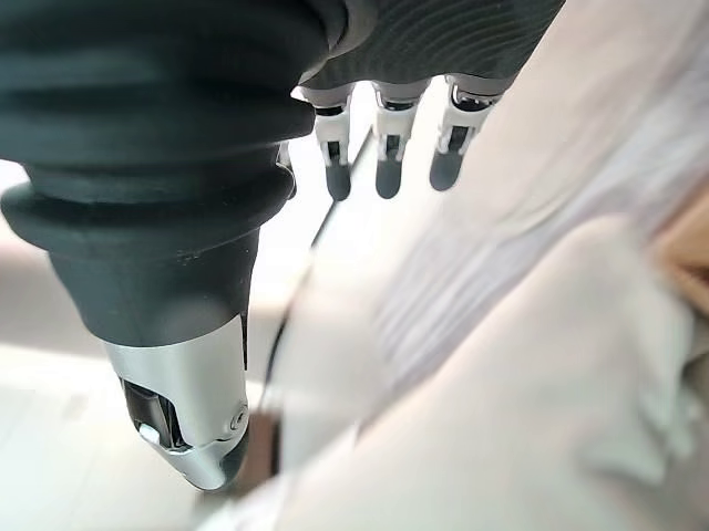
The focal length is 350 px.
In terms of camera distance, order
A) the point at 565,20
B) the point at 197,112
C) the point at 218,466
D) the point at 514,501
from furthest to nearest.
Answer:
the point at 565,20 > the point at 514,501 > the point at 218,466 > the point at 197,112

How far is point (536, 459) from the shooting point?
30.6cm

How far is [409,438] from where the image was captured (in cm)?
40.2

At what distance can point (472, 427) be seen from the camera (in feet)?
1.152

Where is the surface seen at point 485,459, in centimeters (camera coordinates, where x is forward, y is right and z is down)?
(32.5, 13.8, 16.6)

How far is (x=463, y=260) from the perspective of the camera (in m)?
1.019

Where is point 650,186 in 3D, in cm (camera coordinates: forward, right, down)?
(64.1, 57.8, -17.6)

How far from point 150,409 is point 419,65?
11.4 cm

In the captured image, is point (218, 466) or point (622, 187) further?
point (622, 187)

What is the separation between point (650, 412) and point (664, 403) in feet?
0.068

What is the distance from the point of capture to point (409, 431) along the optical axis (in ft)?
1.340

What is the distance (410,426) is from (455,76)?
384 millimetres

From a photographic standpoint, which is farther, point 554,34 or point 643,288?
point 554,34

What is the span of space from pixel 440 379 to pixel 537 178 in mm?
694

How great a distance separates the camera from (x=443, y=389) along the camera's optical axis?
0.405m

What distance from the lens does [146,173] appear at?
0.048m

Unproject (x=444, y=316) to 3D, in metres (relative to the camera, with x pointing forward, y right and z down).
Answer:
(1.021, 0.315, 0.104)

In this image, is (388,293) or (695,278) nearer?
(695,278)

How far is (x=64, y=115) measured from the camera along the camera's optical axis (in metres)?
0.043

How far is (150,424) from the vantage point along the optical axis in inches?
2.90

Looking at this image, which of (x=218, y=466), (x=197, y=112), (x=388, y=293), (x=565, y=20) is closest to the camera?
(x=197, y=112)
